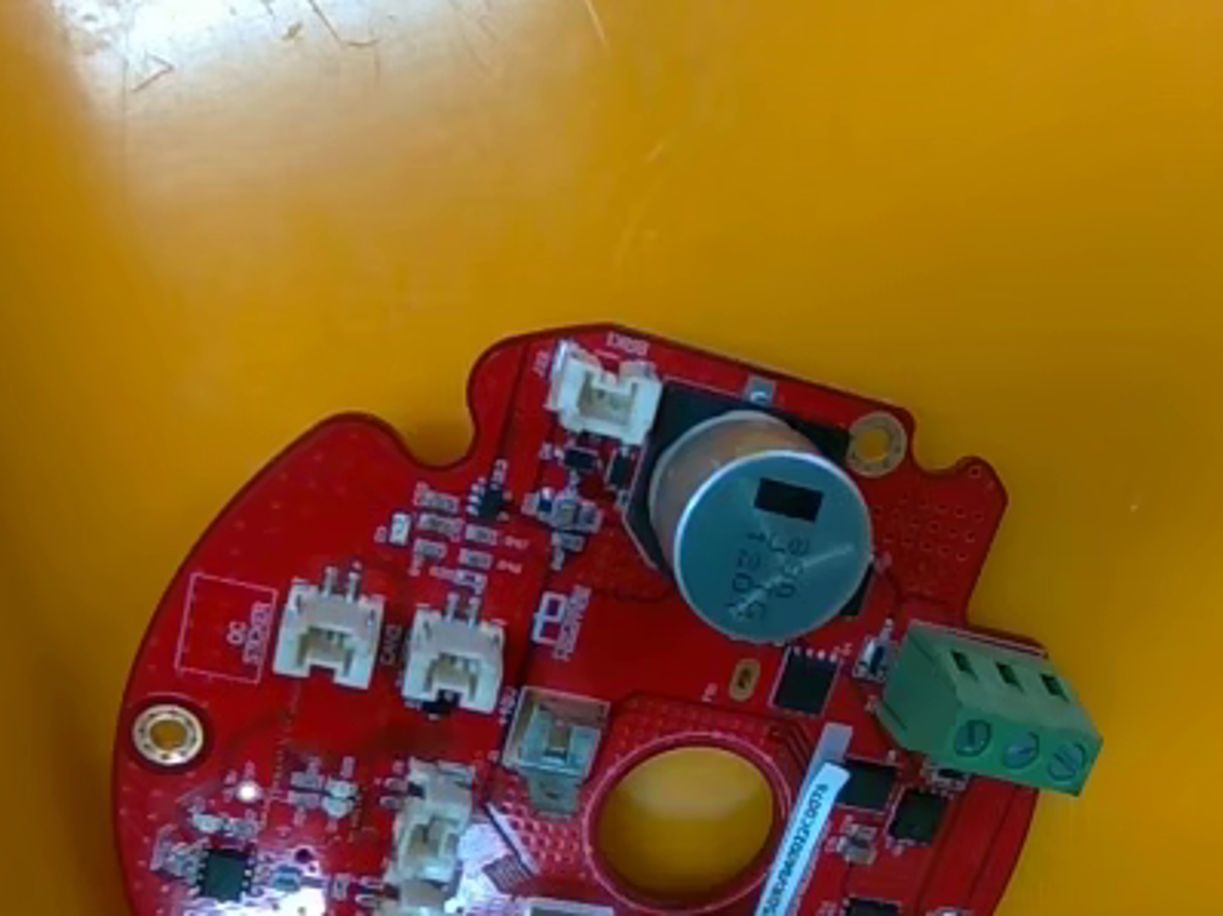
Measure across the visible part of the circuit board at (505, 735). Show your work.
Physical size ≈ 9.0 cm
Edge pixels: (145, 635), (1006, 876)
Size in pixels = √((1006 - 145)² + (876 - 635)²) = 894 px
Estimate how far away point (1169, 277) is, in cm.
11.3
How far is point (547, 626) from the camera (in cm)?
11.0
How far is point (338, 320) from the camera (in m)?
0.11
